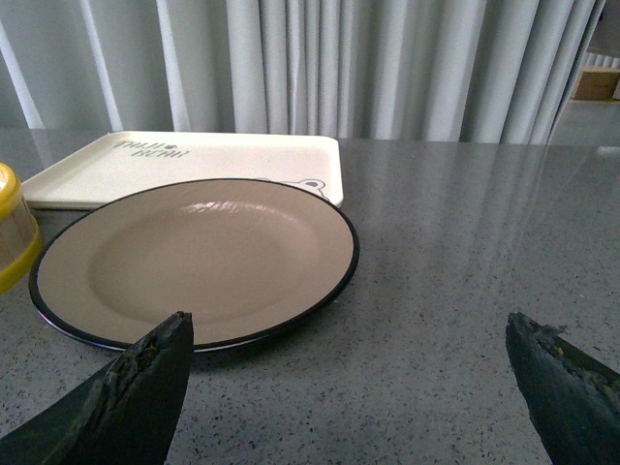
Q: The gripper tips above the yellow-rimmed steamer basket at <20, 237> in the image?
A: No.
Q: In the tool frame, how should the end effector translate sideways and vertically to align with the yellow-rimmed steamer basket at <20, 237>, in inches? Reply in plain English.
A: To center the yellow-rimmed steamer basket at <20, 237> on the tool axis, the gripper moves 10.0 inches left and 3.7 inches down.
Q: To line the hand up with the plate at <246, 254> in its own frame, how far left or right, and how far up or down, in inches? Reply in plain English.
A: In the gripper frame, pointing the fingers straight at the plate at <246, 254> calls for a shift of 2.5 inches left and 4.2 inches down.
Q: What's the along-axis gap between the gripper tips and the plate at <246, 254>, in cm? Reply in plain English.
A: Measured along the approach axis, the fingertips are short of the plate at <246, 254> by 20.2 centimeters.
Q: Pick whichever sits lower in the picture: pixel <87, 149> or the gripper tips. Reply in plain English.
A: The gripper tips are lower in the picture.
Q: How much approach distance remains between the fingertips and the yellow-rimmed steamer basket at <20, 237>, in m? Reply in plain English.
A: Depth-wise, along the approach, the yellow-rimmed steamer basket at <20, 237> lies in front of the fingers by 0.205 meters.
